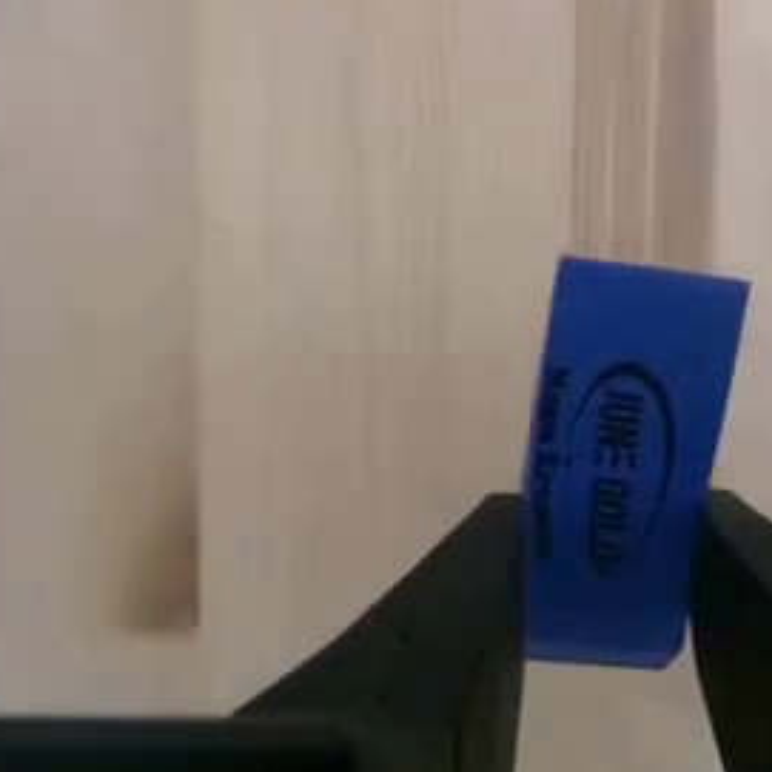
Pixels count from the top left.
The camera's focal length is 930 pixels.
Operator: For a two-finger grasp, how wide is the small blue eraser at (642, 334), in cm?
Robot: 2.0 cm
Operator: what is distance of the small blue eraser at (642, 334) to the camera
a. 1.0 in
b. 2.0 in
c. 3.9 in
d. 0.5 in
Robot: c
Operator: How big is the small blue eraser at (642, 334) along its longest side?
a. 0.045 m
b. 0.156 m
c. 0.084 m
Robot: a
